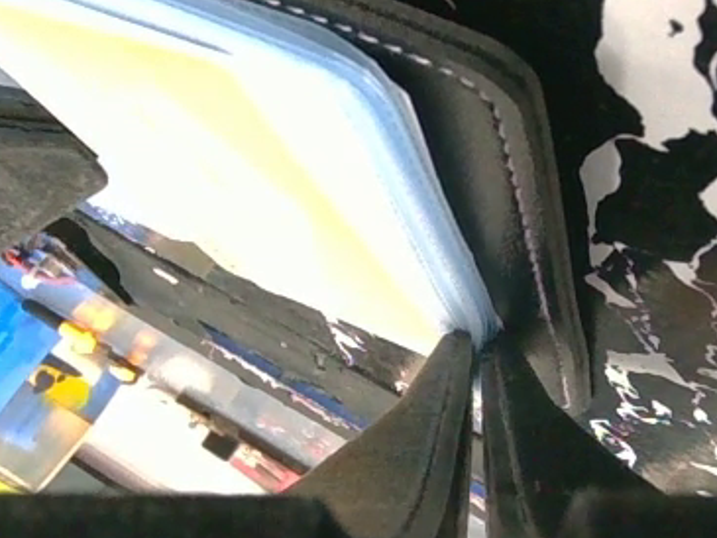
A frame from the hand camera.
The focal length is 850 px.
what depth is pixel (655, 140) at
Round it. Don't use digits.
Three inches
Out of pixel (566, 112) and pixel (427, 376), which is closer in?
Pixel (566, 112)
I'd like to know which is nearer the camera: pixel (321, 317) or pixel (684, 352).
Pixel (684, 352)
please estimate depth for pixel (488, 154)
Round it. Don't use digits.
Three inches
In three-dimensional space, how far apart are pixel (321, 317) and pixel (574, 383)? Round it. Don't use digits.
Four inches
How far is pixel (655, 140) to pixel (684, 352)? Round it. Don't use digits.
Two inches
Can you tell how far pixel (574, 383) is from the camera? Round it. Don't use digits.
Five inches
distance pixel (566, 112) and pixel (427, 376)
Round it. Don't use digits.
Two inches
